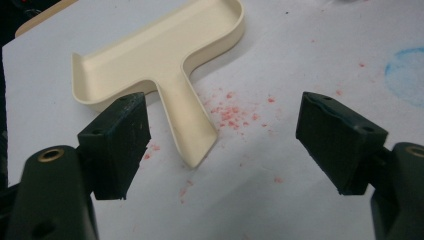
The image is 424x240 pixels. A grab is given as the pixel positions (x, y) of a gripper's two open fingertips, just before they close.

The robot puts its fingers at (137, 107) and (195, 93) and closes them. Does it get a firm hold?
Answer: No

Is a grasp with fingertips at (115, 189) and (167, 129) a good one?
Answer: No

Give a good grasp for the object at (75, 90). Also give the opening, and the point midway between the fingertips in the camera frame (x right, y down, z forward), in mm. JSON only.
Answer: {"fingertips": [[104, 93], [129, 118]], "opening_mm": 47, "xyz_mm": [-86, -13, 194]}

